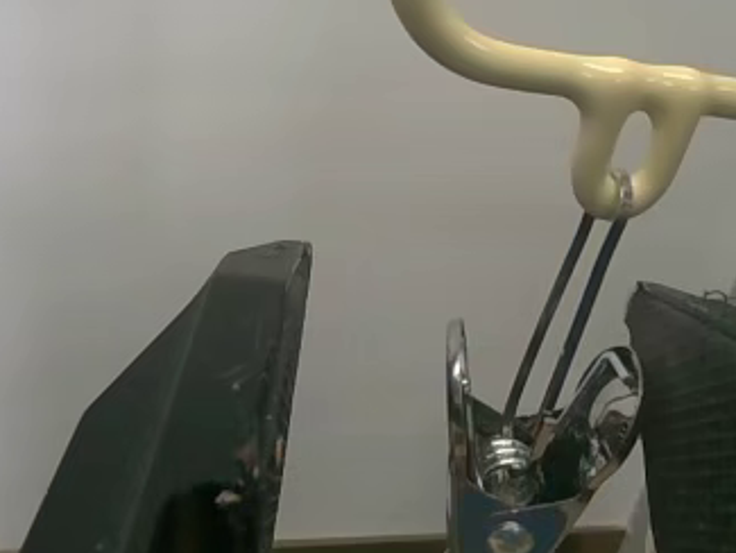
[INFO] camera proximity point <284, 275> vs point <75, 513>: point <75, 513>
[INFO] point <281, 332> depth estimate: 7.9 centimeters
[INFO] extra camera distance point <669, 332> compared to point <159, 409>: 2.3 centimeters
[INFO] nearer to lens (point <87, 529> / point <707, 341>): point <87, 529>
